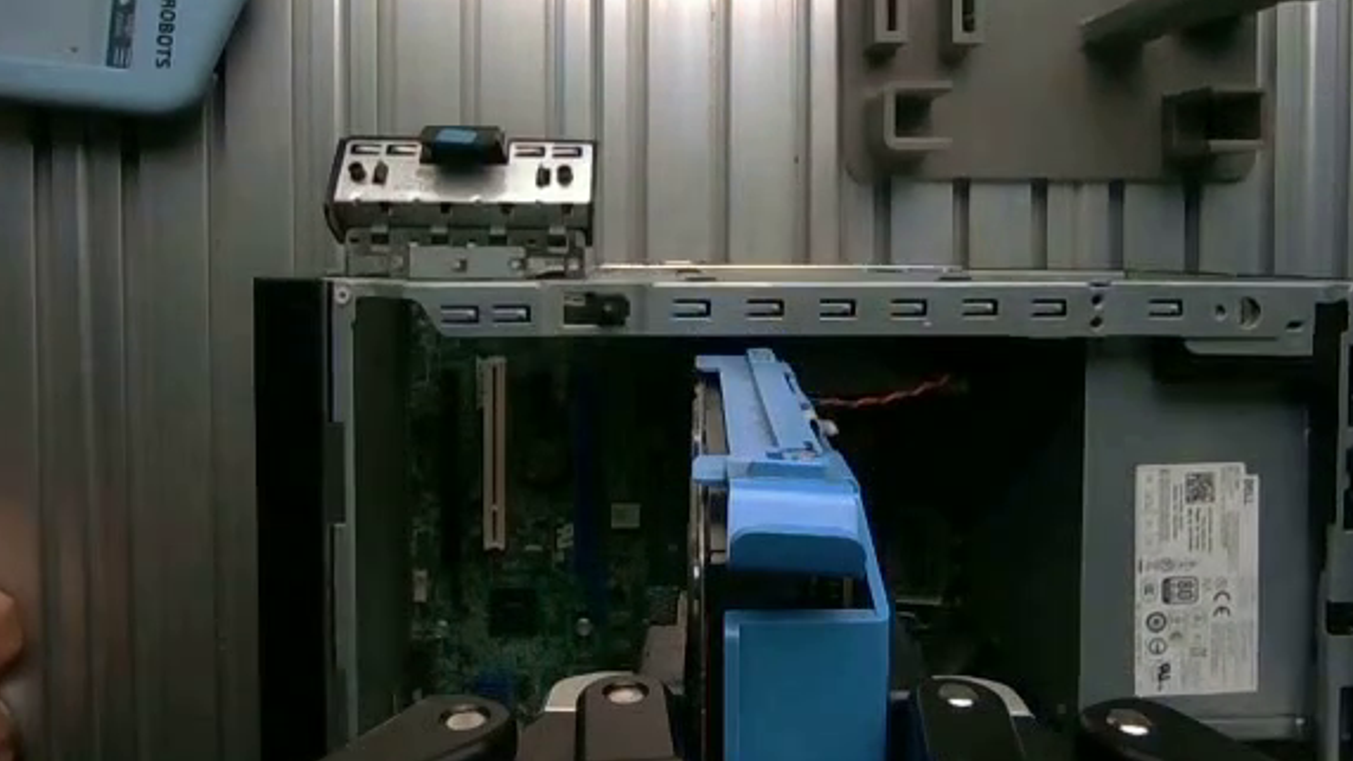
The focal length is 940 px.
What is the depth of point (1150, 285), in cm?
28.9
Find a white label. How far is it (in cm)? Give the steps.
Location: (1197, 508)
Endpoints: (1195, 465), (1195, 693)
Size in the image = 693 − 465 = 228 px
True size ≈ 7.6 cm
Depth = focal length × true size ÷ size in the image = 940 × 7.6 ÷ 228 = 31.3 cm
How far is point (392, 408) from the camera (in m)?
0.374
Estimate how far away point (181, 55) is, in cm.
40.1
